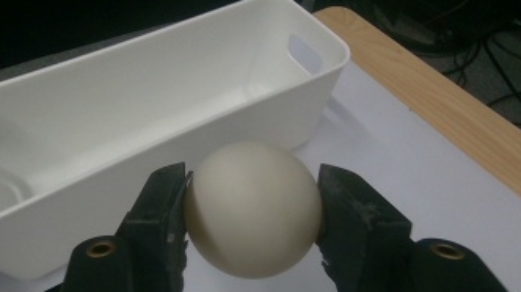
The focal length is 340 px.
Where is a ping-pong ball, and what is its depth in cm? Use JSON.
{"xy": [251, 201], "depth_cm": 9.0}
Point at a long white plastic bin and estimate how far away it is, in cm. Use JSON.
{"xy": [60, 135], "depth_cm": 26.8}
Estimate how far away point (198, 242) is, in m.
0.098
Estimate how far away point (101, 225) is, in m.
0.225
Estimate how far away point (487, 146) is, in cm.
33.8
